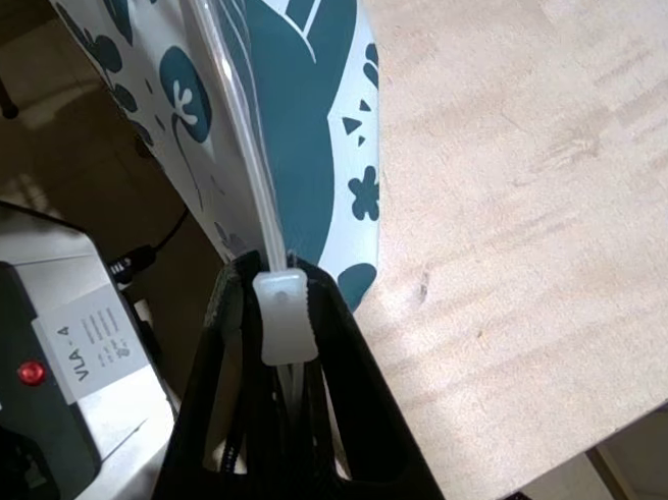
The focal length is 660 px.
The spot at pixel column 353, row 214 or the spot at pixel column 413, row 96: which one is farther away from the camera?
Of the spot at pixel column 353, row 214 and the spot at pixel column 413, row 96, the one sitting further away is the spot at pixel column 413, row 96.
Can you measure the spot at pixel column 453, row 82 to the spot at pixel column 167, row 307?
The distance from the spot at pixel column 453, row 82 to the spot at pixel column 167, row 307 is 31in.
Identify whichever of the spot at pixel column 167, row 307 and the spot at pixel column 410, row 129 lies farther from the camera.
Comparing how far the spot at pixel column 167, row 307 and the spot at pixel column 410, row 129 are from the camera, the farther is the spot at pixel column 167, row 307.
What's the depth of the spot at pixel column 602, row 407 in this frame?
The distance from the camera to the spot at pixel column 602, row 407 is 9in.
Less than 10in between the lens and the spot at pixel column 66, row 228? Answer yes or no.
No
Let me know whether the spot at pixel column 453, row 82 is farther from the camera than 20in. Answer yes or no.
No
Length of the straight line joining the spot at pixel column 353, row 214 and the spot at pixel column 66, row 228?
The spot at pixel column 353, row 214 and the spot at pixel column 66, row 228 are 25in apart.
